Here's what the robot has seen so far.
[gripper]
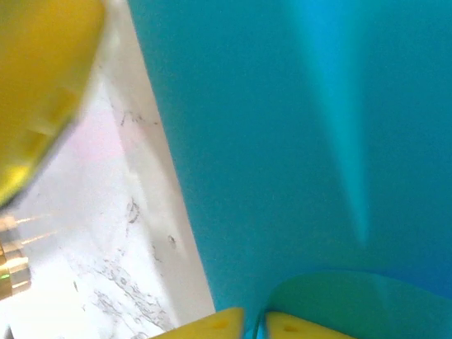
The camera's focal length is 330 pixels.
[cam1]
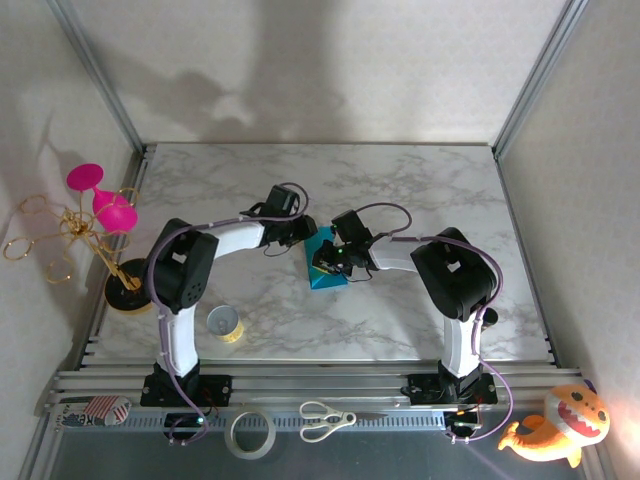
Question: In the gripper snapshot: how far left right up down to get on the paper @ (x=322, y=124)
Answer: 1.3 cm right, 5.8 cm up

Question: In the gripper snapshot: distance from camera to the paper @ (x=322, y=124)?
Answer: 6.7 cm

